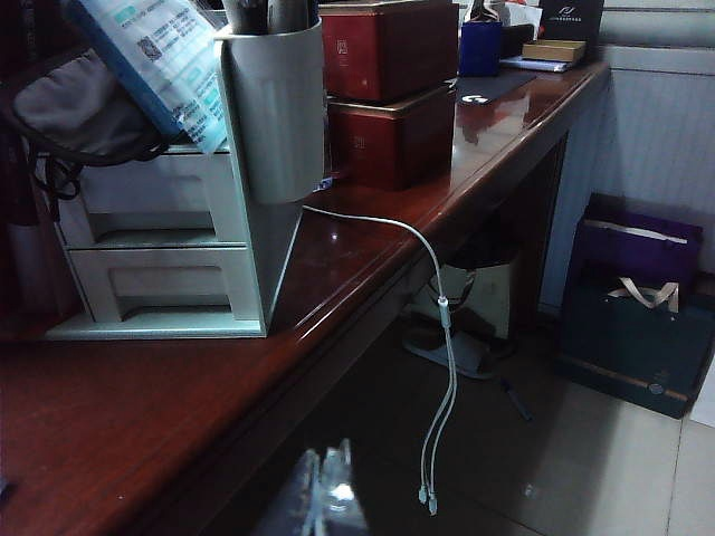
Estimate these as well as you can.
How far is the pen cup seen at (279, 106) located from pixel (501, 316)?
=> around 43.6 in
Answer this for the image: pixel (178, 332) closer to the camera than pixel (696, 56)? Reply YES or NO.
=> YES
For this photo, is the pen cup seen at (279, 106) or pixel (602, 63) closer to the camera?
=> the pen cup seen at (279, 106)
Let me know the depth of pixel (501, 316).
=> around 50.8 in
Note to self: check how much farther pixel (517, 280) is from the camera than pixel (47, 414).
=> around 39.7 in
